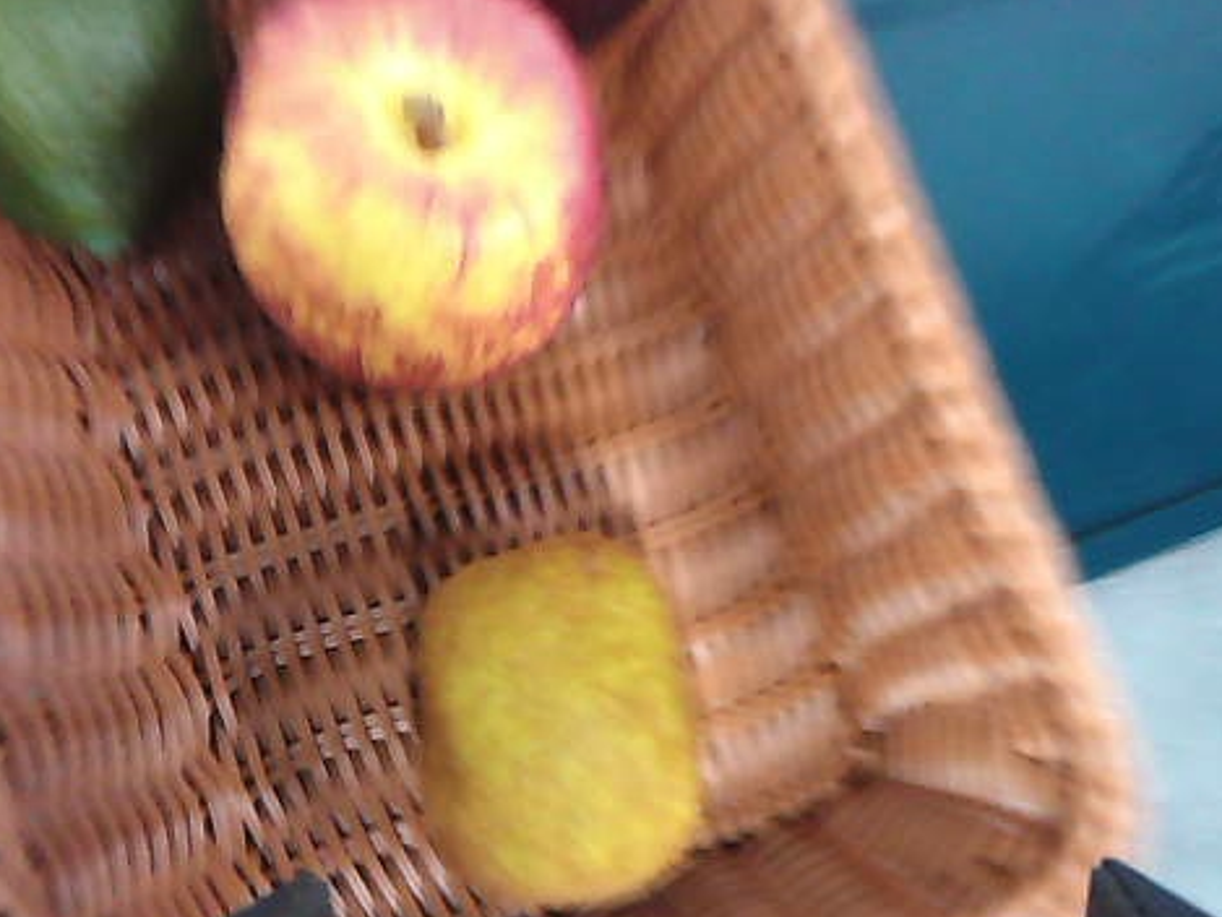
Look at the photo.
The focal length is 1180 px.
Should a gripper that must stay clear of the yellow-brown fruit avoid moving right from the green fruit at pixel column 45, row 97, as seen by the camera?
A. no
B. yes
B
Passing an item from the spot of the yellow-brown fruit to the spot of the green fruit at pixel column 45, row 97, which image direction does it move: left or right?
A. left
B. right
A
